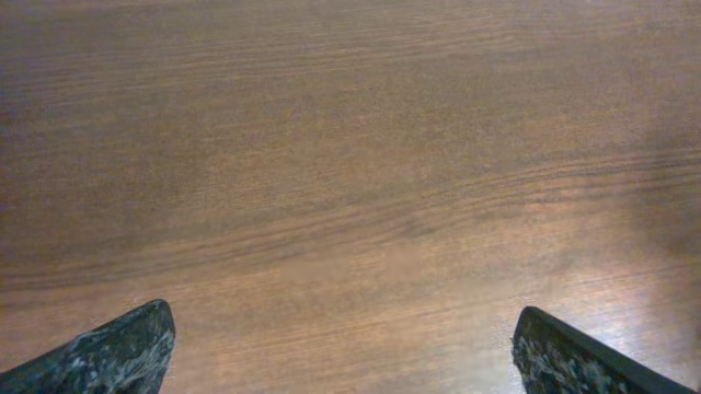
d(the surface at (204, 269), the surface at (546, 284)) (cm): 27.3
the surface at (451, 142) / the surface at (469, 315) distance (cm): 15.0
range to the surface at (546, 284) (cm): 28.7
